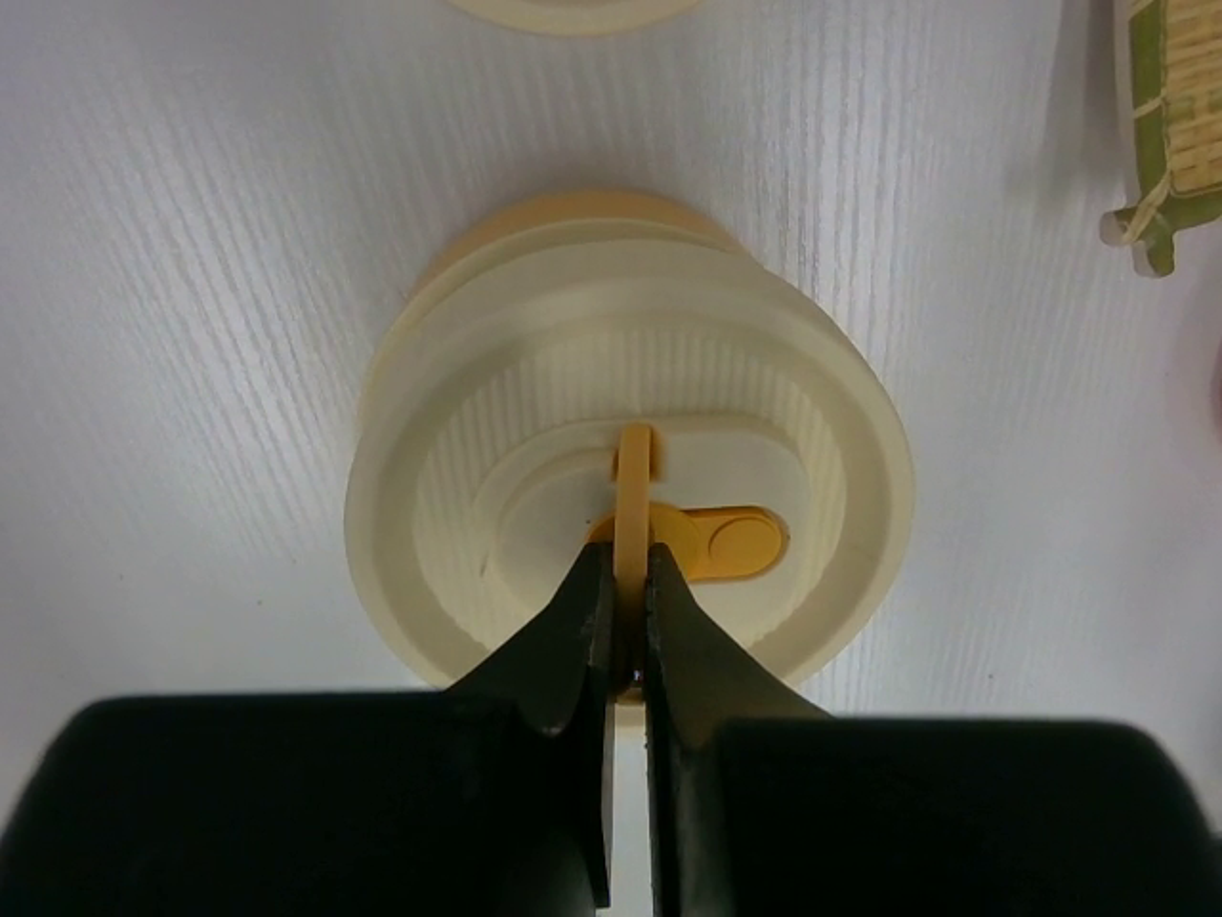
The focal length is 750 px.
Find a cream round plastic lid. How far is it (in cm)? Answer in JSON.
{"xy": [562, 333], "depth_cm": 12.9}
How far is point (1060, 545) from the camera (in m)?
0.270
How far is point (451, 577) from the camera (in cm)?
15.9
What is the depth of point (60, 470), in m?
0.215
